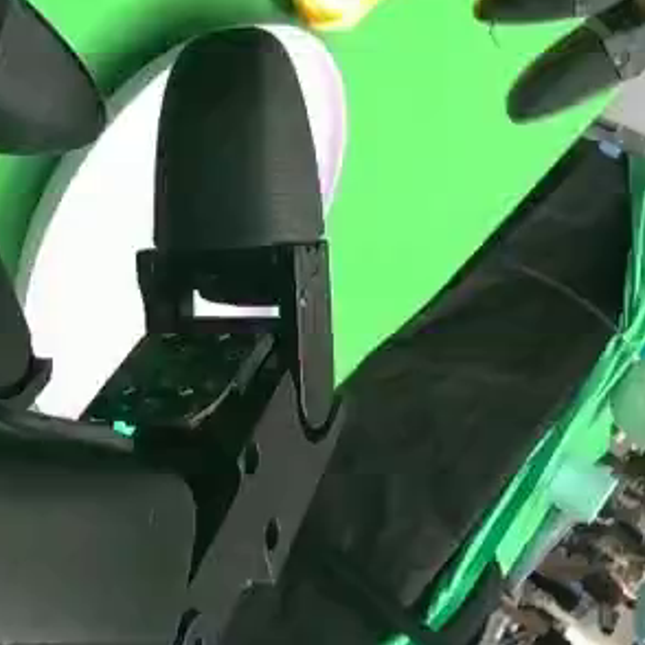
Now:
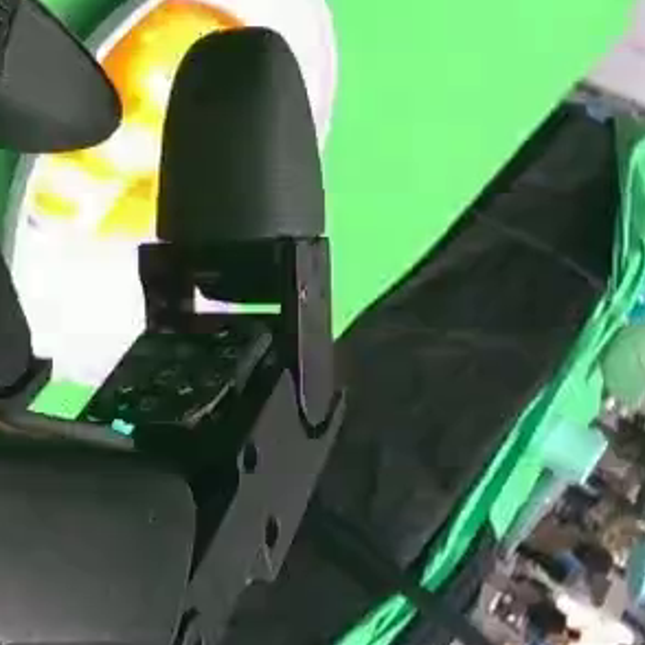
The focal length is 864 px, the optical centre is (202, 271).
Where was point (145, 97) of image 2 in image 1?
hidden
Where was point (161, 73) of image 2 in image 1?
hidden
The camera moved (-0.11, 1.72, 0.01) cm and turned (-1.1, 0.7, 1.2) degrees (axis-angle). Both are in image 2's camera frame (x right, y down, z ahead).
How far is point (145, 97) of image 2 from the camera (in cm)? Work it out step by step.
Same point in image 1: hidden, so can't triangulate
Depth: about 29.9 cm
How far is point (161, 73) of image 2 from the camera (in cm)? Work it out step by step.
Same point in image 1: hidden, so can't triangulate
Depth: about 29.7 cm
